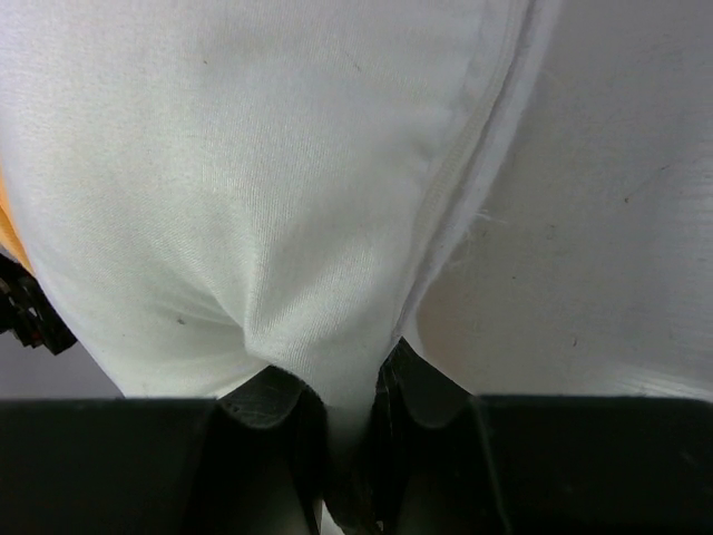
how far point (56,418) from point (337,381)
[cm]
Straight line: 6.5 centimeters.

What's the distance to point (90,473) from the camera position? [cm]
It's about 2.9 centimeters away.

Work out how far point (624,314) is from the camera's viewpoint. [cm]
It's about 18.0 centimeters away.

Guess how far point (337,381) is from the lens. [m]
Maybe 0.093 meters.

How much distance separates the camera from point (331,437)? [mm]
It's roughly 92 millimeters from the lens.

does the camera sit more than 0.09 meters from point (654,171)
Yes

